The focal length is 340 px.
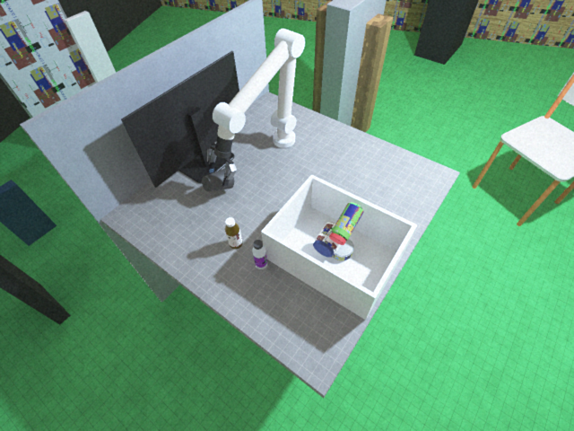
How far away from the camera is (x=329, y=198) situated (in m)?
1.250

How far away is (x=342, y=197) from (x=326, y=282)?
315mm

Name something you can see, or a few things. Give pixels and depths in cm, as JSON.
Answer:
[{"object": "jar", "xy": [346, 224], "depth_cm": 108.4}, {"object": "bottle", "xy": [259, 255], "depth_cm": 112.2}]

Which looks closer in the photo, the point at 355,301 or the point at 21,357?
the point at 355,301

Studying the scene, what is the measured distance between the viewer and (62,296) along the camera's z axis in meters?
2.022

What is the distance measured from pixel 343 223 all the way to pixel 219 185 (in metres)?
0.530

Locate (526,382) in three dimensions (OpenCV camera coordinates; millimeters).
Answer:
(1182, 827, 1682)

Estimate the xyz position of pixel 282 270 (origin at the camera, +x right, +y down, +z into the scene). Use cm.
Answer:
(-1.7, 19.3, 119.3)

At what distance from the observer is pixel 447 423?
1.588 metres

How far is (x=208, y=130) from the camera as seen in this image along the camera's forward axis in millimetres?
1436

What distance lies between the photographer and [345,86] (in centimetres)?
234.0

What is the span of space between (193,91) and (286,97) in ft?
1.223

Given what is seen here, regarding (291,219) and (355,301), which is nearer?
(355,301)

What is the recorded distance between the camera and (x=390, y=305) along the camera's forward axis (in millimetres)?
1938

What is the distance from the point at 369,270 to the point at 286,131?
2.314ft

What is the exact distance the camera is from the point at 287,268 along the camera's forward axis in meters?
1.172

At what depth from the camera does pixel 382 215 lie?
1.138 meters

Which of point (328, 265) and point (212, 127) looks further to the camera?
point (212, 127)
